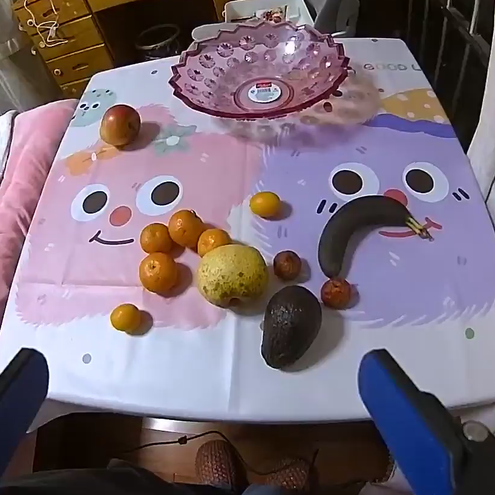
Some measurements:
The true width of the dark avocado at pixel x=291, y=322 is 6cm.
The length of the dark avocado at pixel x=291, y=322 is about 8cm.
The camera is separated from the smaller orange at pixel x=213, y=238 by 42cm.
Measured in 3D, the distance from the dark avocado at pixel x=291, y=322 to the smaller orange at pixel x=213, y=238 is 13cm.
